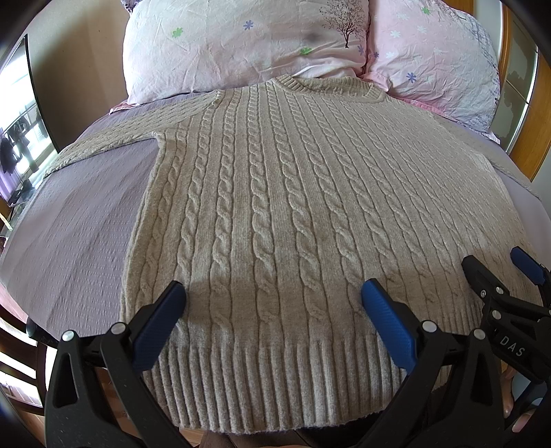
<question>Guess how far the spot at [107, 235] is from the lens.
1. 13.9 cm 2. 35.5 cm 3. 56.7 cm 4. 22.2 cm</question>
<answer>1</answer>
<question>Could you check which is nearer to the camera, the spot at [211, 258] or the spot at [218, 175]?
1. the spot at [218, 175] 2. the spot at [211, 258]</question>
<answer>2</answer>
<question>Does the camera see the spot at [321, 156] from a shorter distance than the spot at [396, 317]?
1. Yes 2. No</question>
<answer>2</answer>
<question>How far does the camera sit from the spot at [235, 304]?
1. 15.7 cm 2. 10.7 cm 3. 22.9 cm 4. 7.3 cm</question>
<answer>2</answer>
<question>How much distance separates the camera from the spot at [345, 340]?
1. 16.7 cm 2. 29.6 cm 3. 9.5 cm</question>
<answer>3</answer>
